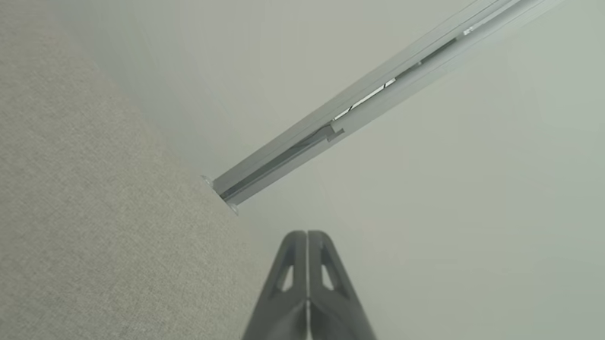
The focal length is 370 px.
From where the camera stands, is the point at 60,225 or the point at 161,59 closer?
the point at 60,225

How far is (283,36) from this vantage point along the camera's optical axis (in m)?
0.637

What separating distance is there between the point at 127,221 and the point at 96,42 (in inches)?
20.26

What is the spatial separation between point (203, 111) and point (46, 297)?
1.767 ft

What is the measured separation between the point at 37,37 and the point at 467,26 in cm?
60.3

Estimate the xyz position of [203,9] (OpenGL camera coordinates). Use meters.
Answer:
(-0.156, 0.254, -0.623)

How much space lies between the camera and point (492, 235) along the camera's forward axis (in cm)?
77.3

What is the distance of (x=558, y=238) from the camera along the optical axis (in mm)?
774

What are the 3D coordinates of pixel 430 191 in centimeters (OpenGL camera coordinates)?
(25.8, -4.3, -74.1)

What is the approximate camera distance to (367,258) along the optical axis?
2.621 ft

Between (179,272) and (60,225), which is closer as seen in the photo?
(60,225)

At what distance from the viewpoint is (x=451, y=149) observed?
0.711 m

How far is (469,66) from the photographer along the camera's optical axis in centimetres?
66.1

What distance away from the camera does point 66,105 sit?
26.6cm

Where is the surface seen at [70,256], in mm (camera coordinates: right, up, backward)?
(-124, -46, -195)

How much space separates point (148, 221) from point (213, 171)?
461 mm

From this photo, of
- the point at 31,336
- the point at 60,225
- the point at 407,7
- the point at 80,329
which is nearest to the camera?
the point at 31,336

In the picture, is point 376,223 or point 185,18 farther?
point 376,223

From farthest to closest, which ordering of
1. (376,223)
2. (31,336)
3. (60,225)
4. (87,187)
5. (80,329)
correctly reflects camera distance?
(376,223)
(87,187)
(60,225)
(80,329)
(31,336)

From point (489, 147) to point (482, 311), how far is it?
41.3cm

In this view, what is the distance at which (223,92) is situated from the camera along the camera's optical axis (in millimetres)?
669

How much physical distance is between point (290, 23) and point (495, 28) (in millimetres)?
344

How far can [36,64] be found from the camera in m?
0.265
